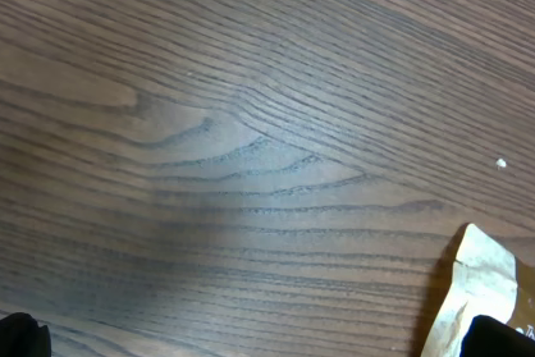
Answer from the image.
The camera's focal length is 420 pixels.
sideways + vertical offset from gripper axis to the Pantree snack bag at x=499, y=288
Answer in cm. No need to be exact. The alignment correction needed for the Pantree snack bag at x=499, y=288 in gripper coordinates is 17 centimetres to the right and 10 centimetres down.
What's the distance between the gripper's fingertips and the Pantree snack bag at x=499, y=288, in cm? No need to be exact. The fingertips are 24 centimetres from the Pantree snack bag.
